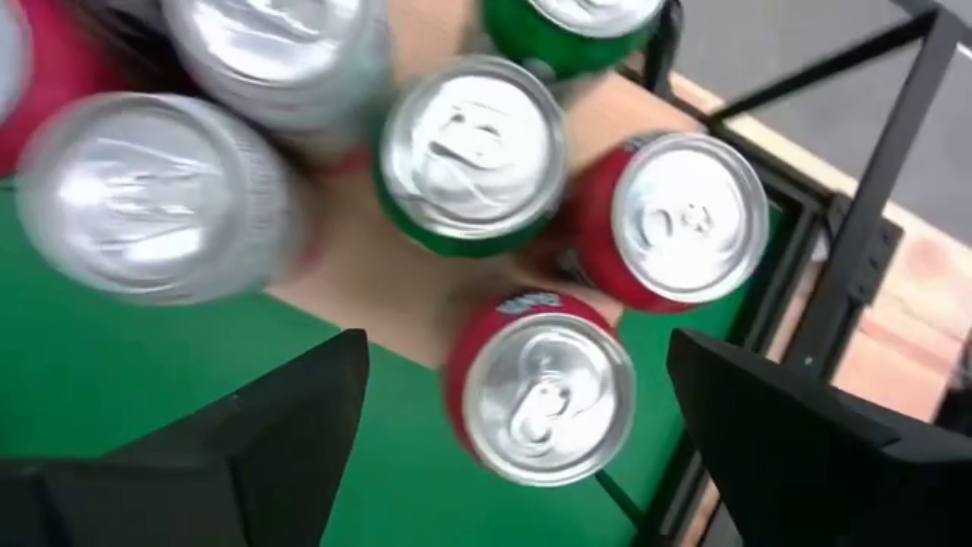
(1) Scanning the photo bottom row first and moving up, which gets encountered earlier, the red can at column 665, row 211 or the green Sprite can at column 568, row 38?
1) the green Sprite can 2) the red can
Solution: 2
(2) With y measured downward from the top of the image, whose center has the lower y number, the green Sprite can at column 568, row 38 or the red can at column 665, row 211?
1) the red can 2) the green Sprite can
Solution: 2
